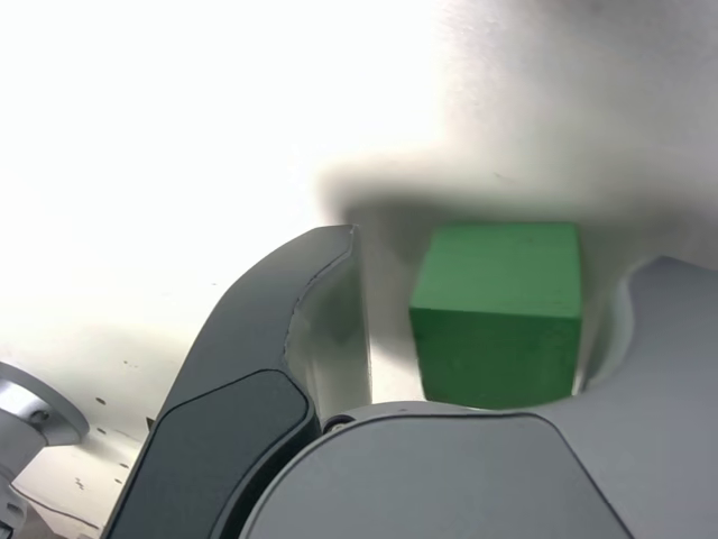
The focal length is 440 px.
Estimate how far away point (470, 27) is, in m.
0.101
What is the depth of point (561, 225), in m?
0.123
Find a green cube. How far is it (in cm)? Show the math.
Pixel: (495, 309)
Endpoints: (410, 316), (580, 316)
Span in pixels = 580 - 410 = 170 px
True span ≈ 3.8 cm
Depth = focal length * true span / span in pixels = 440 * 3.8 / 170 = 9.8 cm
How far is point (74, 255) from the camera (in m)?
0.217
